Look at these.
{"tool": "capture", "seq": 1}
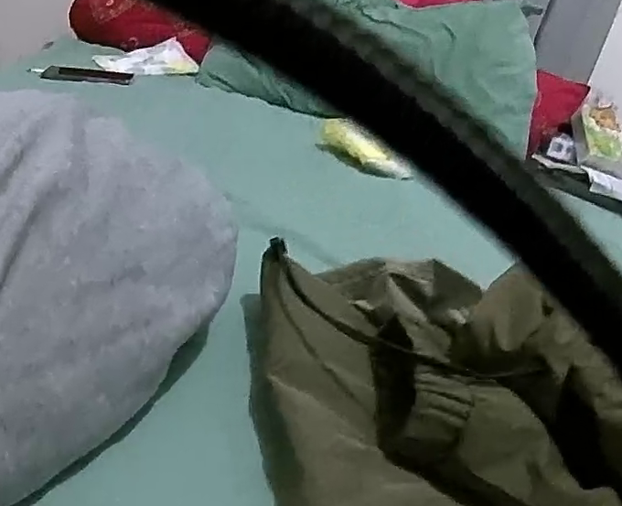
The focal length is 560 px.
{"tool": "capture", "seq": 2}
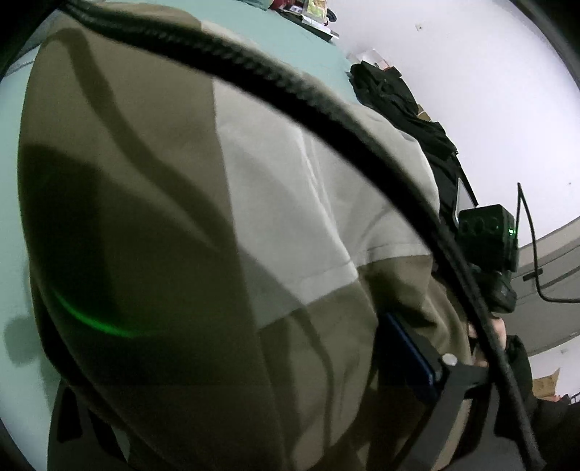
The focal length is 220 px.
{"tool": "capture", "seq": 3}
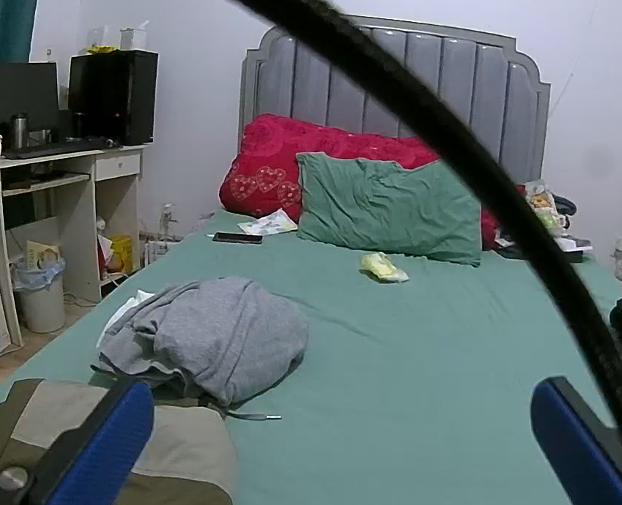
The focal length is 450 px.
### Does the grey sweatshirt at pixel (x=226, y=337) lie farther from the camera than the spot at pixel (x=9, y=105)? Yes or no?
No

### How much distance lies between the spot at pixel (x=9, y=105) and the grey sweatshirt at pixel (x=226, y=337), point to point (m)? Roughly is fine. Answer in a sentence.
A straight line from the spot at pixel (x=9, y=105) to the grey sweatshirt at pixel (x=226, y=337) would be 1.59 m long.

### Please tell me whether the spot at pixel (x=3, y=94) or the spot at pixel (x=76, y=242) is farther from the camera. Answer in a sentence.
Between the spot at pixel (x=76, y=242) and the spot at pixel (x=3, y=94), the one that lies farther from the camera is the spot at pixel (x=76, y=242).

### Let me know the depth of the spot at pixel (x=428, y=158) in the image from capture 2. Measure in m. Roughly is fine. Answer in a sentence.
The camera sees the spot at pixel (x=428, y=158) in the image from capture 2 at a depth of 0.46 m.

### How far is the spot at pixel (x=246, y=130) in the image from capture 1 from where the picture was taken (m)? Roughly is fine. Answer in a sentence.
The estimated depth of the spot at pixel (x=246, y=130) in the image from capture 1 from the camera is 0.79 m.

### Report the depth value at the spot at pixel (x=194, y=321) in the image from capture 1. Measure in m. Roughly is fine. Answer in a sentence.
From where the picture was taken, the spot at pixel (x=194, y=321) in the image from capture 1 is about 0.27 m away.

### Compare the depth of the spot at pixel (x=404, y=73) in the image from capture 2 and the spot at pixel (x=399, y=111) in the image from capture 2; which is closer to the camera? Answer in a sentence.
Between the spot at pixel (x=404, y=73) in the image from capture 2 and the spot at pixel (x=399, y=111) in the image from capture 2, the lens is nearest to the spot at pixel (x=399, y=111) in the image from capture 2.

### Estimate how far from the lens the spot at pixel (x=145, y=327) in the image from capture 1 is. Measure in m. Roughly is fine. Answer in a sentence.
From where the picture was taken, the spot at pixel (x=145, y=327) in the image from capture 1 is about 0.24 m away.

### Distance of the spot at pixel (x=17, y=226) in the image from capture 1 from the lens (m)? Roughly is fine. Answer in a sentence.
Measured from the camera, the spot at pixel (x=17, y=226) in the image from capture 1 is 0.19 m away.

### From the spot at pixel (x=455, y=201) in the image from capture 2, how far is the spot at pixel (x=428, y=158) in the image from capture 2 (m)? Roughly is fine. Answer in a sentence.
distance from the spot at pixel (x=455, y=201) in the image from capture 2 to the spot at pixel (x=428, y=158) in the image from capture 2 is roughly 0.13 m

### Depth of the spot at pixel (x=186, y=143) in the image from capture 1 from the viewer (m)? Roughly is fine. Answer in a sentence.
The depth of the spot at pixel (x=186, y=143) in the image from capture 1 is 0.67 m.

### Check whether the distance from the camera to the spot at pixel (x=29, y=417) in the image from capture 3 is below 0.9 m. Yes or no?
Yes

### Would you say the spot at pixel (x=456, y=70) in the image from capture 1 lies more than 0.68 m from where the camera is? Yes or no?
Yes

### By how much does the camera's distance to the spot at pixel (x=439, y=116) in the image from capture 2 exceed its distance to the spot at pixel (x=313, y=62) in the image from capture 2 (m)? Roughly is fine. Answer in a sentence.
Seen from the camera, the spot at pixel (x=439, y=116) in the image from capture 2 lies further off than the spot at pixel (x=313, y=62) in the image from capture 2 by about 1.27 m.

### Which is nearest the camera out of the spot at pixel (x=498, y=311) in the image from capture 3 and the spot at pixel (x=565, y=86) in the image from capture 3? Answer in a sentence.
Measured from the camera, the closer of the spot at pixel (x=498, y=311) in the image from capture 3 and the spot at pixel (x=565, y=86) in the image from capture 3 is the spot at pixel (x=498, y=311) in the image from capture 3.

